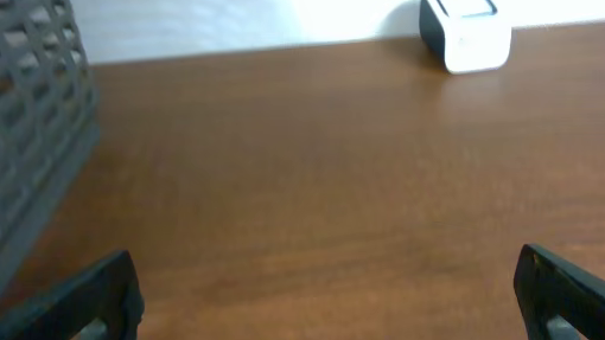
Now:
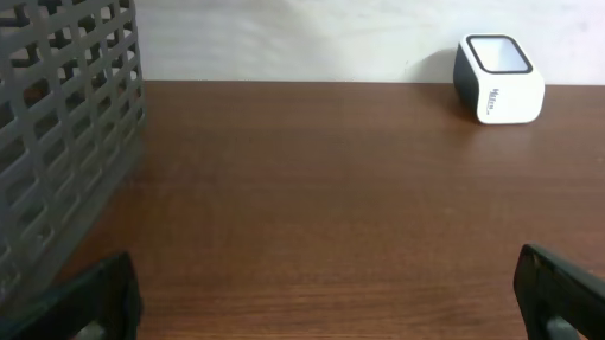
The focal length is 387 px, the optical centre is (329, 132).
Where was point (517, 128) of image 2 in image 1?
[486, 74]
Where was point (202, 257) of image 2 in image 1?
[169, 238]
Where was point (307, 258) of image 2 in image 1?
[279, 226]
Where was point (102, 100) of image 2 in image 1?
[37, 85]
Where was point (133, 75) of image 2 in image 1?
[75, 55]
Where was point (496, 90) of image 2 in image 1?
[462, 38]
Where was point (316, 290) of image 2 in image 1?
[289, 257]
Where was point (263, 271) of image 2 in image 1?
[234, 245]
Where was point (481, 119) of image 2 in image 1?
[450, 68]
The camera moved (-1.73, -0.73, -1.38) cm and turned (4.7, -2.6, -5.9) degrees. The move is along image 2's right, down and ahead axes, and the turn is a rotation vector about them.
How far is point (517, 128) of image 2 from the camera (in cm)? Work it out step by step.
Same point in image 1: (486, 74)
Lens distortion: small
Corrected for the turn = (486, 74) rotated by (-4.7, 2.6, 5.9) degrees = (509, 123)
Disparity in x = 509 - 517 = -8 px, too small to triangulate
Depth by eye ≈ 50.3 cm
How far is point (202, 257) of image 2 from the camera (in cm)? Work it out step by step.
Same point in image 1: (169, 238)
Lens distortion: small
Corrected for the turn = (169, 238) rotated by (-4.7, 2.6, 5.9) degrees = (174, 254)
Disparity in x = 174 - 202 = -28 px
Pixels from centre = 174 - 329 = -155 px
Depth = (focal length × move right - pixels from centre × move ahead) / disparity = (387 × (-1.73) - (-155) × (-1.38)) / (-28) = (-669.51 - 213.9) / (-28) = -883.41 / (-28) = 31.6 cm
